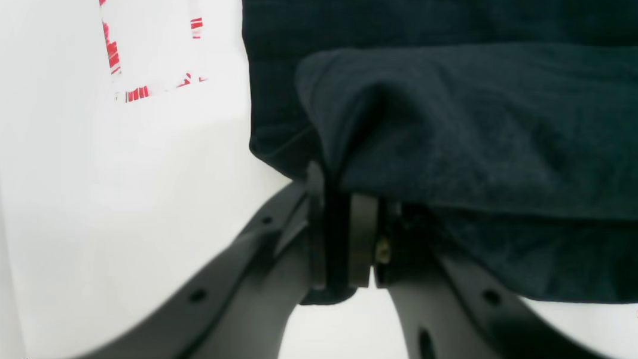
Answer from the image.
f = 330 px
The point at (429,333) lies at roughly 7.3 cm from the camera.
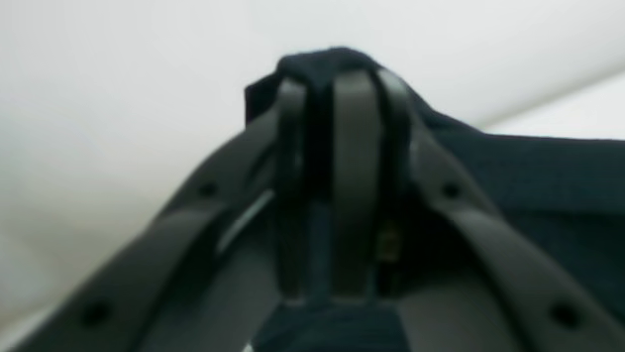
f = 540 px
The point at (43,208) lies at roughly 58.4 cm from the camera.
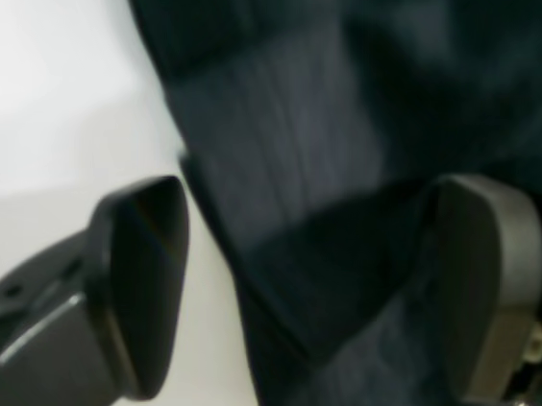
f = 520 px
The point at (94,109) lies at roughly 11.7 cm from the camera.
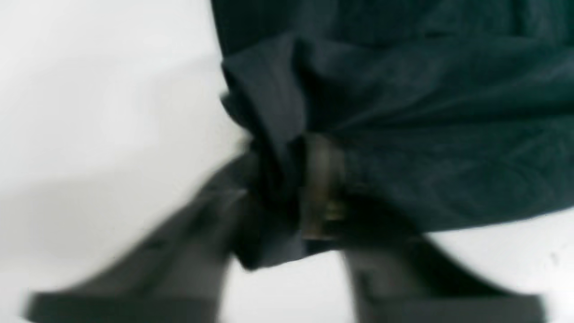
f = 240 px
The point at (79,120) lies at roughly 10.4 cm from the camera.
